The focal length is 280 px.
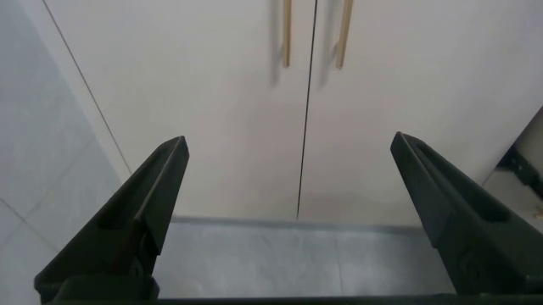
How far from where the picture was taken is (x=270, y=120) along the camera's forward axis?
474mm

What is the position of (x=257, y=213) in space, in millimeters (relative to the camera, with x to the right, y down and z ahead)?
(-29, 137, 659)

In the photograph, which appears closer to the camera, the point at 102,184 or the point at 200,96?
the point at 200,96

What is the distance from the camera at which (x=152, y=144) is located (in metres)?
0.53

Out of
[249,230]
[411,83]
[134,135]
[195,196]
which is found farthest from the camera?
[249,230]

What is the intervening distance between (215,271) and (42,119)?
1.589ft

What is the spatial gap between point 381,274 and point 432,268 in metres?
0.13

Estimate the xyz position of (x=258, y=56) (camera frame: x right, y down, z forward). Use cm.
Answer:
(-1.6, -14.6, 39.8)

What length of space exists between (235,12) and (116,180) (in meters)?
0.44

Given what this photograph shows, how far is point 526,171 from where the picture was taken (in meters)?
0.46

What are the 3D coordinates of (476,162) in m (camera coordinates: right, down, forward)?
(0.382, 0.010, 0.499)

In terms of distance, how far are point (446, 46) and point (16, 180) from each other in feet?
2.06

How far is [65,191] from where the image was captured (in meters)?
0.47

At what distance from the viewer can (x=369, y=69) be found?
1.306 ft

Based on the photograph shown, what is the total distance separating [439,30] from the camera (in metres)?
0.35

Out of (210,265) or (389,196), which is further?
(210,265)

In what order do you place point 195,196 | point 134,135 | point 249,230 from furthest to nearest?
point 249,230, point 195,196, point 134,135

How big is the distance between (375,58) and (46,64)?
0.49 m

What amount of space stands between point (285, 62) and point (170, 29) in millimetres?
168

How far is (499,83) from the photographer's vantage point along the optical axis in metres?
0.40

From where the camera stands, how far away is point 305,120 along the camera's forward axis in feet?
1.55

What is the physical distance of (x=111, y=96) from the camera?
1.522 feet

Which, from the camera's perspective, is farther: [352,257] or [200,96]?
[352,257]
